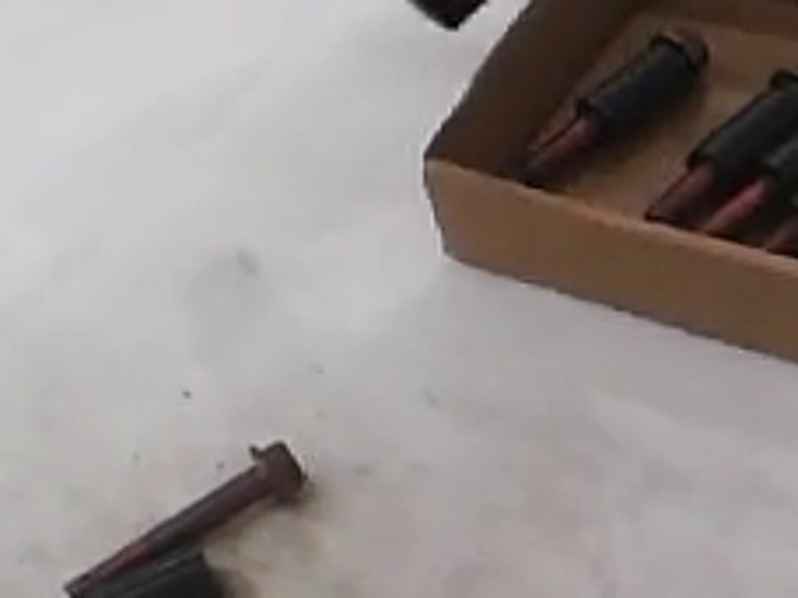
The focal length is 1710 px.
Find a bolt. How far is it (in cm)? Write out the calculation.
Location: (278, 477)
Edge pixels: (86, 570), (295, 464)
Apparent span = √((295 - 86)² + (570 - 464)²) = 234 px
True span ≈ 6.6 cm
Depth = focal length × true span / apparent span = 1710 × 6.6 / 234 = 48.2 cm
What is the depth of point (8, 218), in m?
0.60
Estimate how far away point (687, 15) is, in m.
0.58
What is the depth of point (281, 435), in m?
0.51
